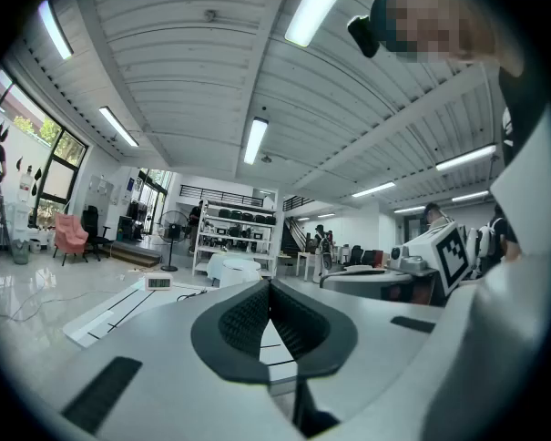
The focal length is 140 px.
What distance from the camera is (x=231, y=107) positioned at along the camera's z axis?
158.2cm

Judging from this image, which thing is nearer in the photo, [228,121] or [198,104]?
[198,104]

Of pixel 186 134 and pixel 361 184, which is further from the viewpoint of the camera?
pixel 361 184

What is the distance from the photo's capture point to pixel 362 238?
15.118 feet

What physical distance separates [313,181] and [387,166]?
1945 mm

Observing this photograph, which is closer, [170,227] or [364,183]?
[170,227]

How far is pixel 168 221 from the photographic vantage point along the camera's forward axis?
291.4 centimetres

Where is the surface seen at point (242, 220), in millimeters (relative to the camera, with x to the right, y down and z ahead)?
(-811, -10, 3335)

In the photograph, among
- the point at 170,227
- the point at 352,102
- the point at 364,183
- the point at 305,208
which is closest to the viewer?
the point at 352,102

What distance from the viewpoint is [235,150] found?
96.44 inches

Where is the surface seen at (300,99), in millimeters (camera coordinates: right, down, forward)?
(336, -1562, 1417)

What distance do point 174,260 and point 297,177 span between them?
13.810 feet

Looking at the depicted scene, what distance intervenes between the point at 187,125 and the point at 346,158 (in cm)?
300.5

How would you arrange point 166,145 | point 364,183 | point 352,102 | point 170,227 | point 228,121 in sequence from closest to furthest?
point 352,102
point 228,121
point 166,145
point 170,227
point 364,183

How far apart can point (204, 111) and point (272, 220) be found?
9.198ft

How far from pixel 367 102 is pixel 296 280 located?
4.01m

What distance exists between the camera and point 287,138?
2.25 metres

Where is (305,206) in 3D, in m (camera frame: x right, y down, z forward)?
(1.281, -0.599, 5.765)

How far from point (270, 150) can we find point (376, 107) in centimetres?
201.9

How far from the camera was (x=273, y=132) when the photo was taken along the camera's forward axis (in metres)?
2.10

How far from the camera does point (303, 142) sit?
2292 mm

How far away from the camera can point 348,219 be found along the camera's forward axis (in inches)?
202.67

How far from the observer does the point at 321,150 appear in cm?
244.8
